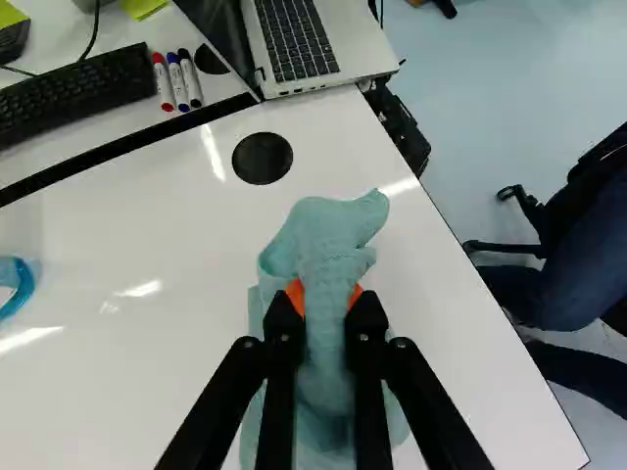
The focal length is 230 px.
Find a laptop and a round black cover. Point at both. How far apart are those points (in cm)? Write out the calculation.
Laptop: at (304, 44), depth ≈ 38.0 cm
Round black cover: at (262, 159), depth ≈ 34.3 cm
Difference in the image plane ≈ 21.0 cm
Depth difference = 38.0 - 34.3 = 3.7 cm
Distance = √(difference in the image plane² + depth difference²) = √(21.0² + 3.7²) = 21.3 cm
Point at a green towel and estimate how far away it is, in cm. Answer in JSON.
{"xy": [323, 230], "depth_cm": 14.2}
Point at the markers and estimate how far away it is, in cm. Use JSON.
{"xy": [177, 82], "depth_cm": 35.8}
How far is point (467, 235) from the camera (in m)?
1.132
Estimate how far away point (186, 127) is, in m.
0.361
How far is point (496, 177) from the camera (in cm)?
120.9
